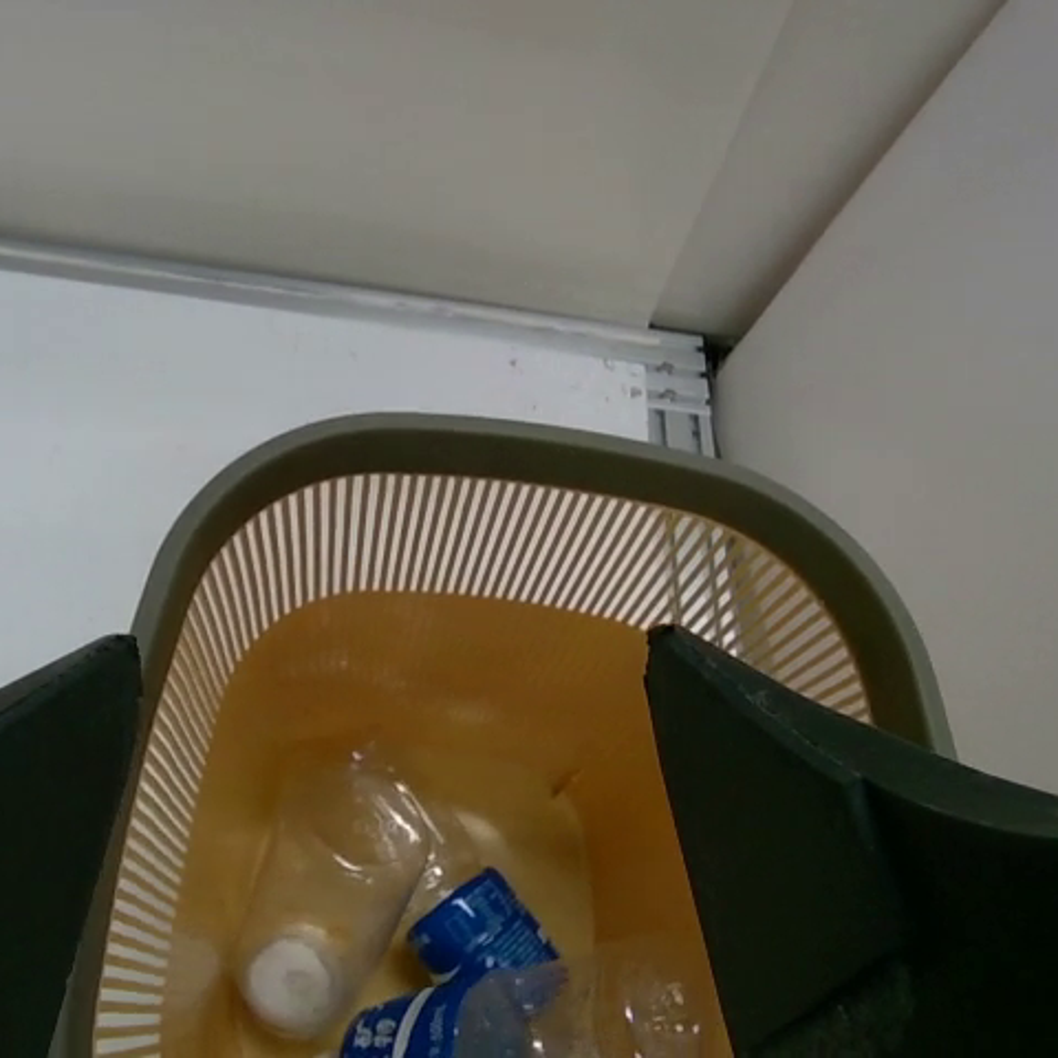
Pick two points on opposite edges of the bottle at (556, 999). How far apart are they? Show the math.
Physical size: about 13.4 cm
Edges: (395, 999), (697, 999)
Size in pixels = 697 - 395 = 302 px
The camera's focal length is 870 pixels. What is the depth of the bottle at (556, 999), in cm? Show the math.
Depth = focal length * physical size / size in pixels = 870 * 13.4 / 302 = 38.6 cm
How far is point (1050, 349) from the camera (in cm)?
44.2
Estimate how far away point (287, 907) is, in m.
0.465
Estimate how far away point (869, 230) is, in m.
0.603
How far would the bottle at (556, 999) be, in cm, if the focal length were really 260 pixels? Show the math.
Depth = focal length * physical size / size in pixels = 260 * 13.4 / 302 = 11.5 cm
